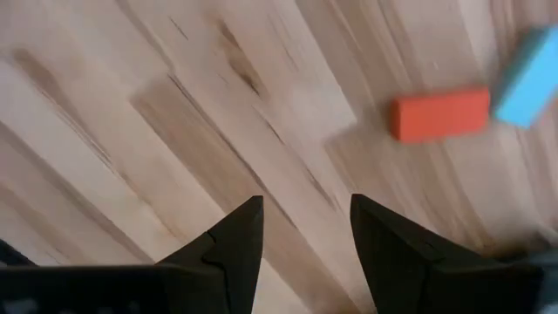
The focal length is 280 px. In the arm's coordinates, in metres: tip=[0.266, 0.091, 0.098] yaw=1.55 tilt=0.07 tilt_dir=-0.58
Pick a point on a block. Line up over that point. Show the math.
Block: at (432, 117)
Where the gripper would land: (304, 122)
Error right in the image ~ 0.088 m
Error up in the image ~ 0.008 m
Image right, in the arm's axes = (cos(yaw), sin(yaw)) = (cos(1.55), sin(1.55)) = (0.021, 1.000)
Image up, in the arm's axes = (-sin(yaw), cos(yaw)) = (-1.000, 0.021)
Move = error right * image right + error up * image up = 0.088 * (0.021, 1.000) + 0.008 * (-1.000, 0.021) = (-0.006, 0.088) m
New position = tip + move = (0.266, 0.091) + (-0.006, 0.088) = (0.260, 0.179) m
Distance to move = sqrt((-0.006)**2 + 0.088**2) = 0.088 m
Lined up already (within 0.02 m)? 0.088 >= 0.02, so no
